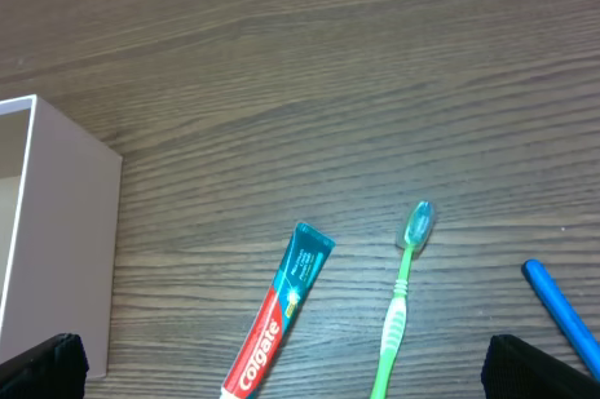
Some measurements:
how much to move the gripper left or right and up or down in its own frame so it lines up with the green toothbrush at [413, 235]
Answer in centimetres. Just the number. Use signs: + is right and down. [8.9, 6.3]
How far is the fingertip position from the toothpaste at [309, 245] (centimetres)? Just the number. 20.4
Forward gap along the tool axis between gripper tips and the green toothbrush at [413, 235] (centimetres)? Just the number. 17.5
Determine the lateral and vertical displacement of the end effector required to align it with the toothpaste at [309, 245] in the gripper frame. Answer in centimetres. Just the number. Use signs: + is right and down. [2.1, 7.8]
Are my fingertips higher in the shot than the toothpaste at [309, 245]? no
